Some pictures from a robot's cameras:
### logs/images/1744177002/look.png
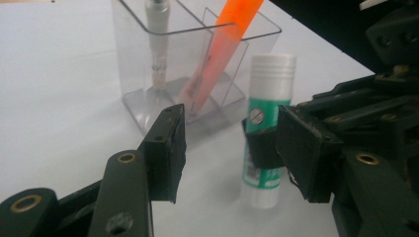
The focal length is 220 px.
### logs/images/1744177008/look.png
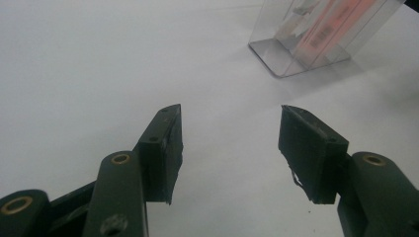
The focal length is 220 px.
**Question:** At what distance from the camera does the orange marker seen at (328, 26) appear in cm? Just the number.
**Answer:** 17.8

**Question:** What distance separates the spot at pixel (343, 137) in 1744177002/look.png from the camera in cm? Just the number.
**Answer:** 10.0

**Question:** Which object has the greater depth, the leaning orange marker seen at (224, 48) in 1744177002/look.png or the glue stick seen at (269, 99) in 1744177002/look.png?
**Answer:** leaning orange marker

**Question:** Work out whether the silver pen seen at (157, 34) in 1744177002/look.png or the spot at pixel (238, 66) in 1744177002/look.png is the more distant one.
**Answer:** spot at pixel (238, 66) in 1744177002/look.png

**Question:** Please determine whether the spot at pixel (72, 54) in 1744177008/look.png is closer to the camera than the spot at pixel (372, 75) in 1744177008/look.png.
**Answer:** Yes

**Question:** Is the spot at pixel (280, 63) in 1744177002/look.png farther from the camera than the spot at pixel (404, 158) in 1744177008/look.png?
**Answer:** No

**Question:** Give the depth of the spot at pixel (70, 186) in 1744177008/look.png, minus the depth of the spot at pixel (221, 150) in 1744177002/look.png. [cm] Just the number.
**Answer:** -7.1

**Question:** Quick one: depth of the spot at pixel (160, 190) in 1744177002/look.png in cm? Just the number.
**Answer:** 7.4

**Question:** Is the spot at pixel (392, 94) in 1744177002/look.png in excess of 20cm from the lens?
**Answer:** No

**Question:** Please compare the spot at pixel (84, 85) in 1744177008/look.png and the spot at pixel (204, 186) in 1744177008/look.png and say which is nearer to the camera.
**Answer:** spot at pixel (204, 186) in 1744177008/look.png

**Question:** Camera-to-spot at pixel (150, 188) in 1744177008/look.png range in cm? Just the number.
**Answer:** 7.4

